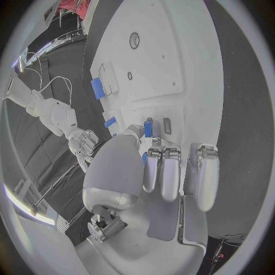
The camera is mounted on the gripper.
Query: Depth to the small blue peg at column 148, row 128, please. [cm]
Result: 13.4 centimetres
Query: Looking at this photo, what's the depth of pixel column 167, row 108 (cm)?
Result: 10.9 centimetres
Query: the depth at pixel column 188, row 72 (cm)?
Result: 6.9 centimetres
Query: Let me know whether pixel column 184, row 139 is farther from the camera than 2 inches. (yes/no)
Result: yes
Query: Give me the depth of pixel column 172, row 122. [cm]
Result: 11.3 centimetres
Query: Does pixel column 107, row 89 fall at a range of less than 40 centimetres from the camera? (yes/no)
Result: yes
